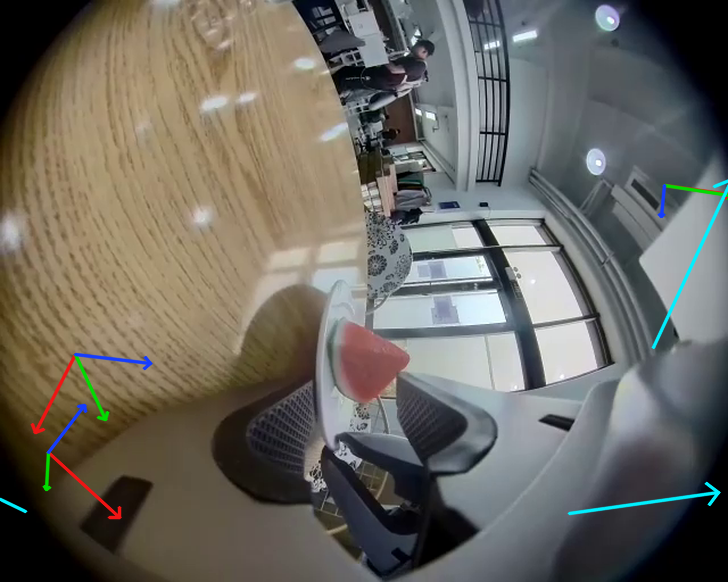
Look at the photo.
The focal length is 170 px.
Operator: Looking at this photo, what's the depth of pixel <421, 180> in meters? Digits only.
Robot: 3.33
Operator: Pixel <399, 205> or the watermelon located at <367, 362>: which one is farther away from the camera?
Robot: pixel <399, 205>
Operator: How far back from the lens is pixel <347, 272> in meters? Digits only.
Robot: 0.23
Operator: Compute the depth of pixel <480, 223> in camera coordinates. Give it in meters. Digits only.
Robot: 3.03
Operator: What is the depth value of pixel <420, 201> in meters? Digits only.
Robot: 3.14
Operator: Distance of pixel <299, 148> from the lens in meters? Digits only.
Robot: 0.12
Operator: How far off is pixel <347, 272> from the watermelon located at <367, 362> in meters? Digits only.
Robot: 0.13
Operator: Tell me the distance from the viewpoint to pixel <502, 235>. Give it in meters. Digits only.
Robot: 2.81
